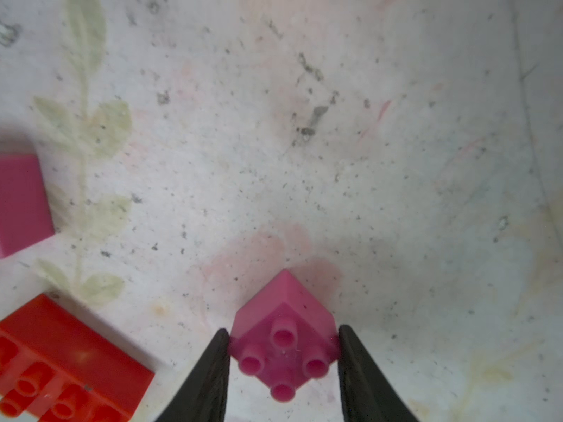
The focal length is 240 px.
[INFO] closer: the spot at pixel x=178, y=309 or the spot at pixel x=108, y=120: spot at pixel x=108, y=120
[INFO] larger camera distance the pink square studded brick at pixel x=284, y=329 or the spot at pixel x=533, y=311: spot at pixel x=533, y=311
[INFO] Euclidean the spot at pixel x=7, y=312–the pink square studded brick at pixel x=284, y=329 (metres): 0.134
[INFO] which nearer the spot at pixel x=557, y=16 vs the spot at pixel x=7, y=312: spot at pixel x=557, y=16
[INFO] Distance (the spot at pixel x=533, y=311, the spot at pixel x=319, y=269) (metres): 0.094
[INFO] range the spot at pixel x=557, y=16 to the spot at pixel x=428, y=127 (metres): 0.045
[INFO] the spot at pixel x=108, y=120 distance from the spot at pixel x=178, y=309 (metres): 0.077
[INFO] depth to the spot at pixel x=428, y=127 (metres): 0.082
